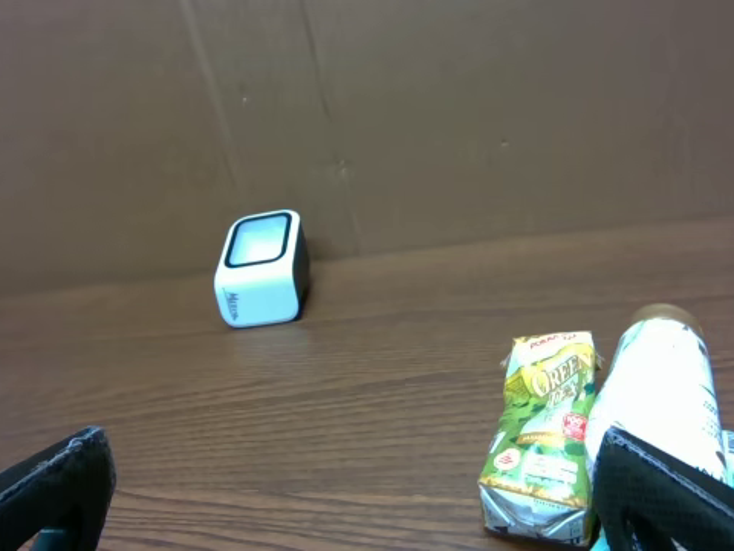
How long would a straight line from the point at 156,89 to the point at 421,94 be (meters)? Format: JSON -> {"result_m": 0.34}
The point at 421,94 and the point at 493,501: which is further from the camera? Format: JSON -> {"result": "point at 421,94"}
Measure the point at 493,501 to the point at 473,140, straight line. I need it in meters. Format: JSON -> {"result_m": 0.43}
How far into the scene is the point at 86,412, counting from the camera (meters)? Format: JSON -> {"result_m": 0.46}
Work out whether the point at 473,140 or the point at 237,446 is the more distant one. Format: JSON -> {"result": "point at 473,140"}
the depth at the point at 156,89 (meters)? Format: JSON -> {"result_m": 0.62}
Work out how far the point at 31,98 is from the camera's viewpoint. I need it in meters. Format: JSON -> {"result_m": 0.66}
